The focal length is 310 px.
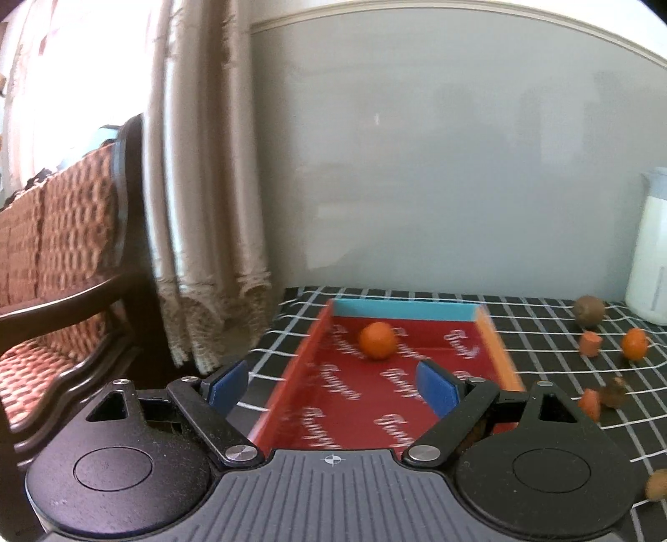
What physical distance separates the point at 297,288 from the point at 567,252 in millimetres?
504

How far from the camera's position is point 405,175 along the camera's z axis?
0.488 meters

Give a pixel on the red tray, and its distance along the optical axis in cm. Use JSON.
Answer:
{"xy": [375, 400], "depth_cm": 26.6}

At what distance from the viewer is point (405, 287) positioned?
1.797ft

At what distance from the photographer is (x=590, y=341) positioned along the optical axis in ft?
0.925

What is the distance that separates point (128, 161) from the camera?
0.483 metres

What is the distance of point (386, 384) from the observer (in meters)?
0.286

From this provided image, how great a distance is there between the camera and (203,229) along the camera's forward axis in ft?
1.597

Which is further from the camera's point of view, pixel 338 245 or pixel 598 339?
pixel 338 245

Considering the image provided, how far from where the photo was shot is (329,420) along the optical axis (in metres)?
0.246

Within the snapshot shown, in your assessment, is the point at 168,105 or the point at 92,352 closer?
the point at 168,105

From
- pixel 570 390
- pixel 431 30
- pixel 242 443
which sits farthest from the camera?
pixel 431 30

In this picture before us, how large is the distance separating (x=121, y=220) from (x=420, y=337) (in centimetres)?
58.5

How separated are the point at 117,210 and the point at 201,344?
1.081 feet

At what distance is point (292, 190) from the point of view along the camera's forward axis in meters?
0.550

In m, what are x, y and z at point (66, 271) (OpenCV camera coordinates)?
(-0.649, -0.043, 0.551)

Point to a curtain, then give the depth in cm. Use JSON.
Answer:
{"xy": [200, 187], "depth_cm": 46.6}

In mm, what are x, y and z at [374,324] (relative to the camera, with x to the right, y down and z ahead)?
(42, 37, 322)

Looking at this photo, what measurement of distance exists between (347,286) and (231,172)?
0.294 meters
